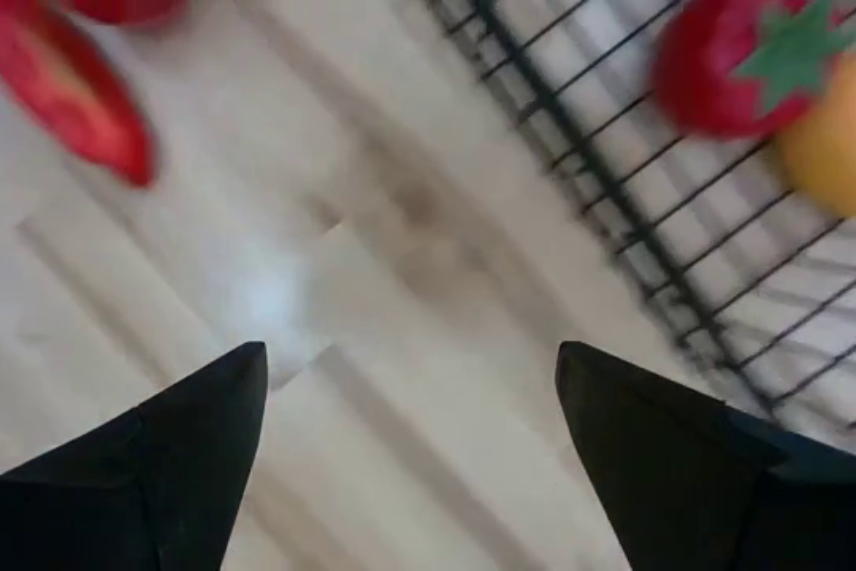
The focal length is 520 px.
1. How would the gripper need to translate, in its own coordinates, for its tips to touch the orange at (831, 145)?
Right by 18.3cm, up by 3.3cm and forward by 12.8cm.
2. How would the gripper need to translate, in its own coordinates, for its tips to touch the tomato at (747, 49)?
Right by 13.6cm, up by 7.0cm and forward by 12.4cm.
